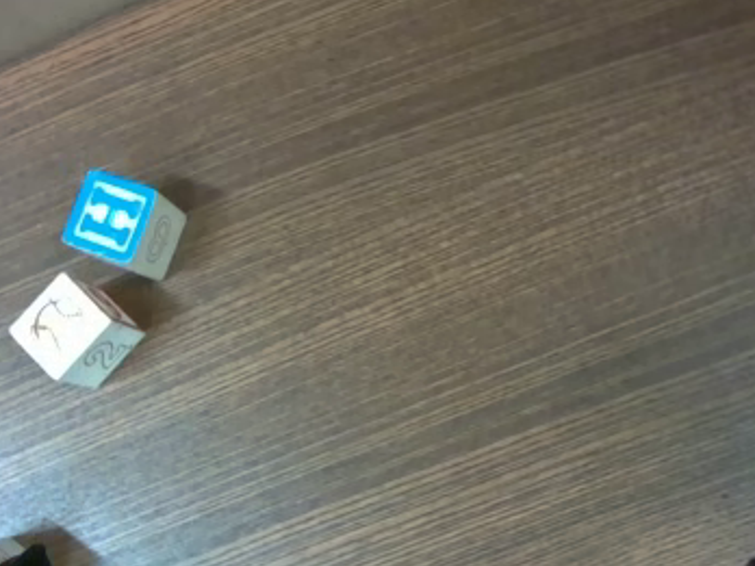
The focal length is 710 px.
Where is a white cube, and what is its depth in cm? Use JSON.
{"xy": [77, 332], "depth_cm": 25.9}
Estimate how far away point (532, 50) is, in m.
0.292
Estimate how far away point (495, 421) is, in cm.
26.8
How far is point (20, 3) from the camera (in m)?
0.294
